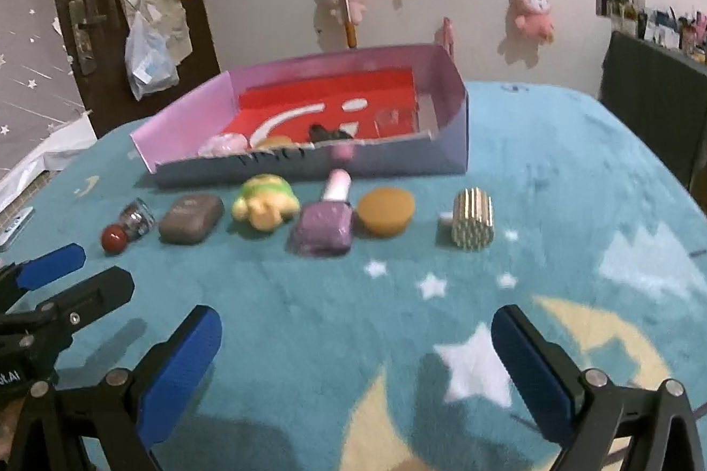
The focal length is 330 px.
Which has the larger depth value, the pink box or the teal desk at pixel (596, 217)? The pink box
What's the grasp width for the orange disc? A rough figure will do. 4 cm
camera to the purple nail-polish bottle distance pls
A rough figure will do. 20 cm
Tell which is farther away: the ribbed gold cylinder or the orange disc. The orange disc
